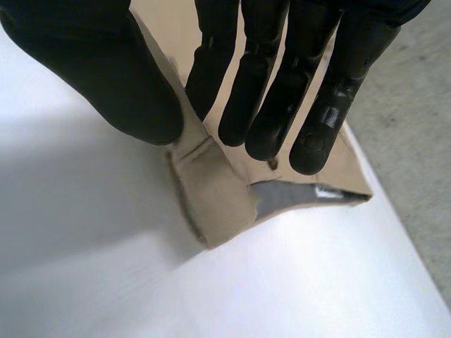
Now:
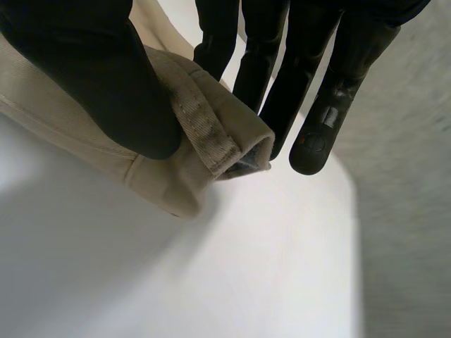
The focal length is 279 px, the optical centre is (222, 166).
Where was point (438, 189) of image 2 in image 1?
out of view
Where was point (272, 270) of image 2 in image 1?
out of view
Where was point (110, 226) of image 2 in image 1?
out of view
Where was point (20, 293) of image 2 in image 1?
out of view
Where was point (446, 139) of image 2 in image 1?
out of view
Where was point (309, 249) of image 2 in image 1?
out of view
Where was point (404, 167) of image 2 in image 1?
out of view
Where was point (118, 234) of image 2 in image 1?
out of view
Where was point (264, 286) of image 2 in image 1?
out of view
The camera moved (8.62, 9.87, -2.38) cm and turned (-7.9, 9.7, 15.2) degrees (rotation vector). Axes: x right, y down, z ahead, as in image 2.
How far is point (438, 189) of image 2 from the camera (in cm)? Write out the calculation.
Same point in image 1: out of view, so can't triangulate
Depth by eye: about 58.6 cm
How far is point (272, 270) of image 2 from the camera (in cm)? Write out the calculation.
Same point in image 1: out of view, so can't triangulate
Depth by eye: about 27.9 cm
